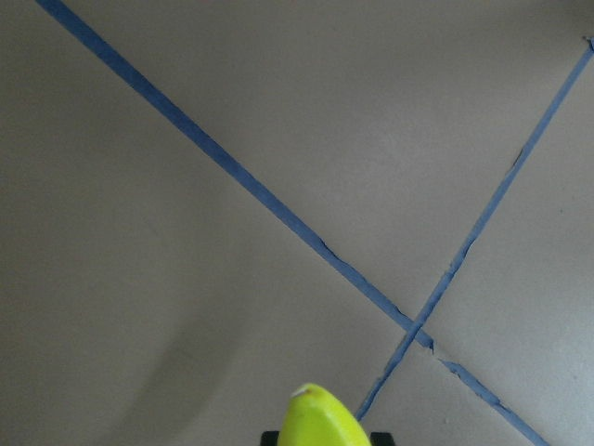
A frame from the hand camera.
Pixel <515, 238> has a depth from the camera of 39 centimetres.
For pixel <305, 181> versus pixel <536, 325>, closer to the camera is pixel <305, 181>.
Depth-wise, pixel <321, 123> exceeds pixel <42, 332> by 6 centimetres.
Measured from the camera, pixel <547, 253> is 41 centimetres away.
